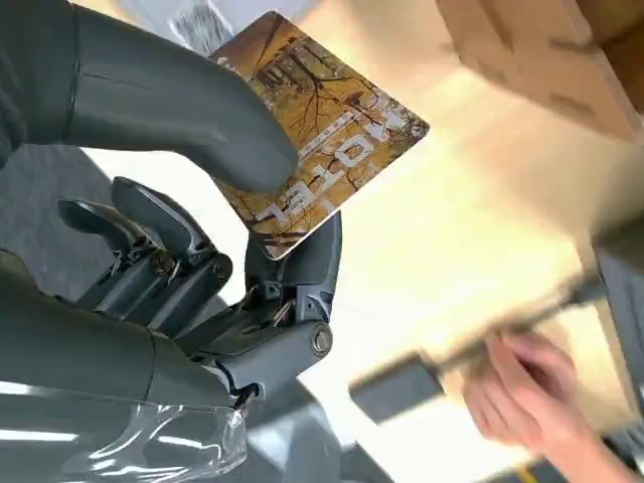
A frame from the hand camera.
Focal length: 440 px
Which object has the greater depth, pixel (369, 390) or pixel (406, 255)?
pixel (369, 390)

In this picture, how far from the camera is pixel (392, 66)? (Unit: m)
0.256

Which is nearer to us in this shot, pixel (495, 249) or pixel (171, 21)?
pixel (171, 21)

